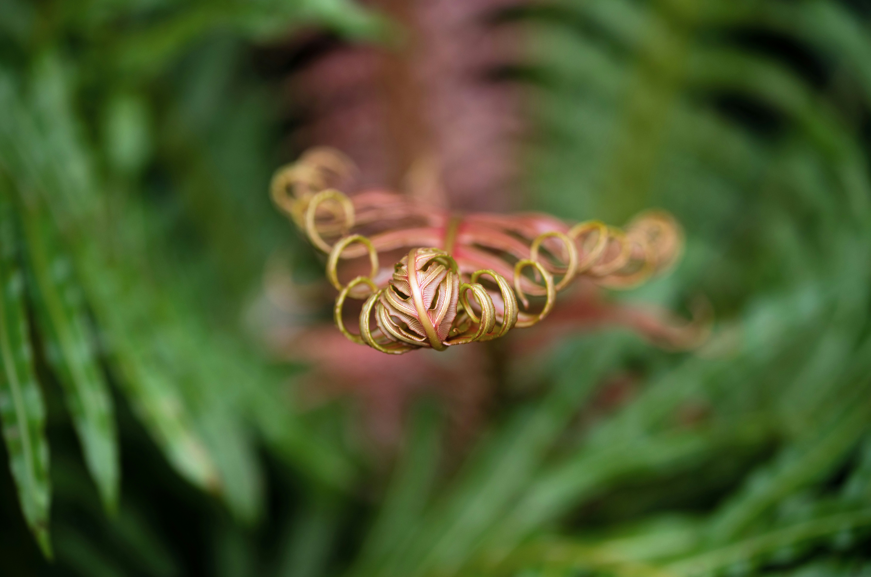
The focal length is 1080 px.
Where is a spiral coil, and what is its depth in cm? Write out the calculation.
Position in the image: (456, 260)
Edges: (274, 200), (668, 267)
Apparent span = √((668 − 274)² + (267 − 200)²) = 400 px
Real span ≈ 7.5 cm
Depth = focal length × real span / apparent span = 1080 × 7.5 / 400 = 20.2 cm
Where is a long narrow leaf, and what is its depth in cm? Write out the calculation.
Position in the image: (71, 352)
Edges: (30, 206), (113, 509)
Apparent span = √((113 − 30)² + (509 − 206)²) = 314 px
Real span ≈ 6.5 cm
Depth = focal length × real span / apparent span = 1080 × 6.5 / 314 = 22.4 cm
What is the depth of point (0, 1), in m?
0.30
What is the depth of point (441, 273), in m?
0.18
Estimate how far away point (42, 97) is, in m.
0.27
